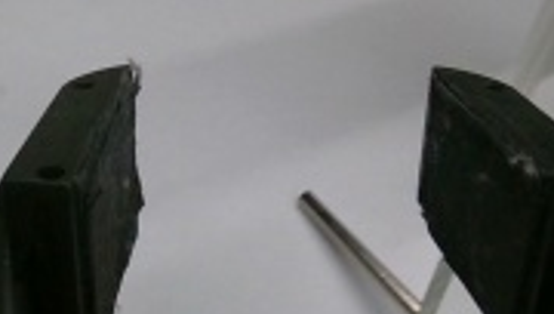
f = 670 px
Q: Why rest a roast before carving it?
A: Resting lets the juices settle back into the meat, so less runs out when it is cut.
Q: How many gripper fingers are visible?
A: Two
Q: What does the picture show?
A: Two dark gripper fingers are open above a pale surface, with a thin shiny metal rod between them.
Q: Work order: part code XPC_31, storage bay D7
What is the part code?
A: XPC_31
Q: How far are the point at (410, 195) and the pin near (355, 250) from each other? Report lengths in cm. Round it.
A: 4
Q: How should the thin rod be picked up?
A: Line the fingers up on either side of it and close them gently so it doesn't roll or slip.
